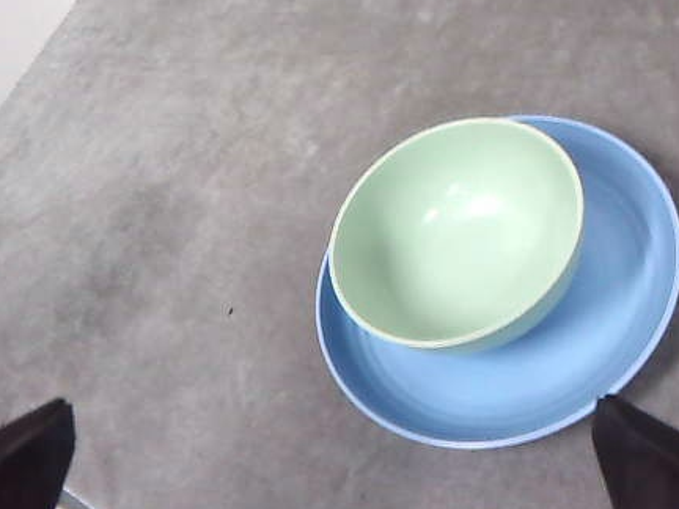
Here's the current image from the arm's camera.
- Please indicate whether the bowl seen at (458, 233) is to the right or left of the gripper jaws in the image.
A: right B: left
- A: right
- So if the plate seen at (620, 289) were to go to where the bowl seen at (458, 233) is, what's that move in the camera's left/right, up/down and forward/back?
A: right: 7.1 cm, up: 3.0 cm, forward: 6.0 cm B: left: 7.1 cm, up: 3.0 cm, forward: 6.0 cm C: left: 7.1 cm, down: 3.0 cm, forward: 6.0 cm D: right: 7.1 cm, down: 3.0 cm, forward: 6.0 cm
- B: left: 7.1 cm, up: 3.0 cm, forward: 6.0 cm
